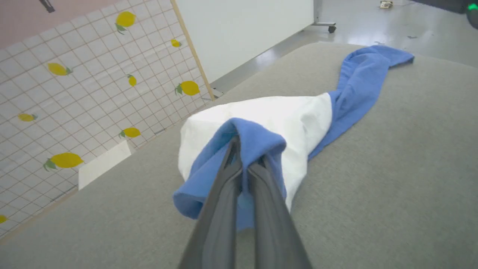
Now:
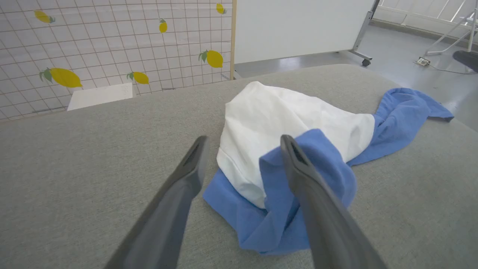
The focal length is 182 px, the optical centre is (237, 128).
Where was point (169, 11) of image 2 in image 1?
[131, 65]
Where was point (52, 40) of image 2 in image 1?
[42, 133]
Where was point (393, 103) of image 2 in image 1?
[352, 69]
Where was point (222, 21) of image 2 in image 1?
[182, 53]
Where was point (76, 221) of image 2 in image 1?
out of view
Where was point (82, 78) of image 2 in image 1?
[81, 154]
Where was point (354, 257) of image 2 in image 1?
on the gripper
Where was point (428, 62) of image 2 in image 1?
[390, 3]
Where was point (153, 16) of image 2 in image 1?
[119, 76]
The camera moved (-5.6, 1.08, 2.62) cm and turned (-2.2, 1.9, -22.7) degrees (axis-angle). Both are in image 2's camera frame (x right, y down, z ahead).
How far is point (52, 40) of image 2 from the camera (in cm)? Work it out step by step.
In image 1: (42, 133)
Lens distortion: too large to triangulate
Depth ≈ 57.9 cm
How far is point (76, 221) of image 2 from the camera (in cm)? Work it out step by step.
In image 1: out of view, so can't triangulate
Depth ≈ 17.6 cm
